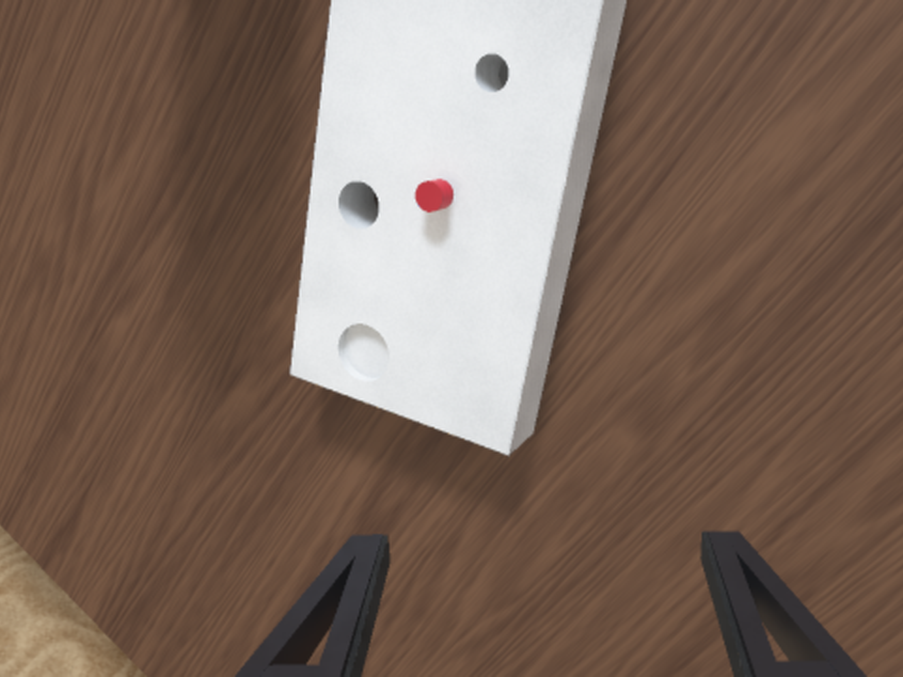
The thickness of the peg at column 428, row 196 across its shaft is 0.3 in.
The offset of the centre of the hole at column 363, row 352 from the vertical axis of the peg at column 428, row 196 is 2.1 in.
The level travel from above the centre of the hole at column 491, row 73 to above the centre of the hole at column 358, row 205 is 2.1 in.
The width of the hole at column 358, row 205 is 0.5 in.
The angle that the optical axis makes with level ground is 59 deg.
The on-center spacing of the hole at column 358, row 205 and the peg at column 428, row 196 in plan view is 1.0 in.
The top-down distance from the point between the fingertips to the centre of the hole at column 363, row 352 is 3.9 in.
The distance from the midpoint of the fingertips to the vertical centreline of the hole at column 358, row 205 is 4.0 in.
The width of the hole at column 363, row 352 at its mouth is 0.7 in.
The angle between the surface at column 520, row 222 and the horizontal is 0 deg.
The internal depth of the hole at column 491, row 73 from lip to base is 0.6 in.
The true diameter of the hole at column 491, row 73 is 0.4 in.
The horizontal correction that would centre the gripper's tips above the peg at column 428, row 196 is 3.1 in.
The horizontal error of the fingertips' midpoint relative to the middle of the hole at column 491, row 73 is 3.4 in.
